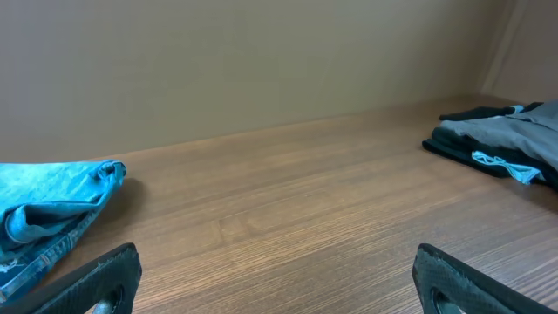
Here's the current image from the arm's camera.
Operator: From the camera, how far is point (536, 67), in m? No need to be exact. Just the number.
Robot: 0.79
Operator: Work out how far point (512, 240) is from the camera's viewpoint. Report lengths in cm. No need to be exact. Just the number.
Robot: 35
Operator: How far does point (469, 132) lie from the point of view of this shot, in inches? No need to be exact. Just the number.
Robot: 22
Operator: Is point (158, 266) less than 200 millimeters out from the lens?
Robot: No
